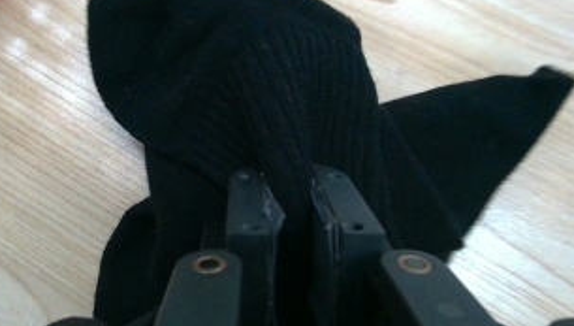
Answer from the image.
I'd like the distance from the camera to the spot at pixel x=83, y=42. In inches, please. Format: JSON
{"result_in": 5.5}
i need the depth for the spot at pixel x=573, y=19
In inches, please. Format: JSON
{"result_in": 6.4}
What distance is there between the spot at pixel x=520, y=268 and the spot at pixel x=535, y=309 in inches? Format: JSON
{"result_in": 0.6}
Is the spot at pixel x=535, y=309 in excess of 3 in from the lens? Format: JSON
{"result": true}
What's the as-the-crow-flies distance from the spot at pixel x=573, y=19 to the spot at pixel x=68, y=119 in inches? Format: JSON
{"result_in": 7.3}
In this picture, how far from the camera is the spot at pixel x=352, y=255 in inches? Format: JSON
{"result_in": 2.8}
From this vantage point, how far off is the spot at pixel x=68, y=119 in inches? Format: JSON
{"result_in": 5.3}
